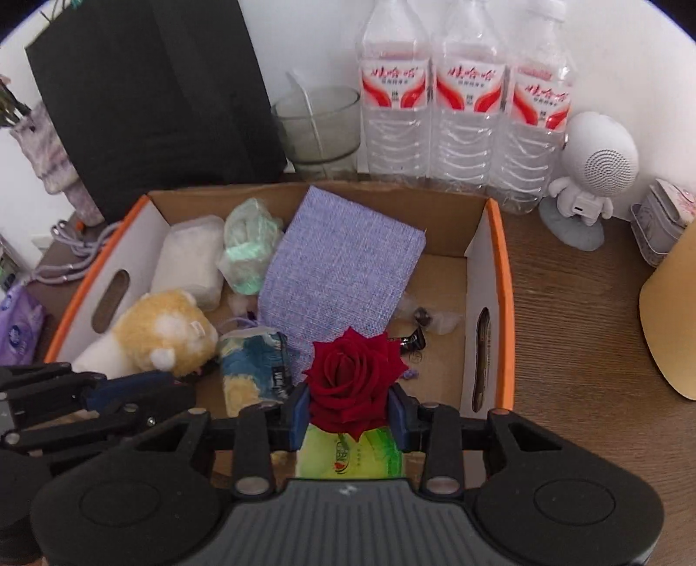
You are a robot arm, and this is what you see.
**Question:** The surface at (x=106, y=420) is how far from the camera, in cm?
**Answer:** ~10.0 cm

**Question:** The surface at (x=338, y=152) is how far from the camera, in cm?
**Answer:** ~27.3 cm

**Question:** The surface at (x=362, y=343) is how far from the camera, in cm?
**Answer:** ~14.2 cm

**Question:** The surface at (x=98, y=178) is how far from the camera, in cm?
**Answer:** ~29.0 cm

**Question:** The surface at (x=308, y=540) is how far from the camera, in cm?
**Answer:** ~4.2 cm

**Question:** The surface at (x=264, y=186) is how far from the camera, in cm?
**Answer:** ~24.3 cm

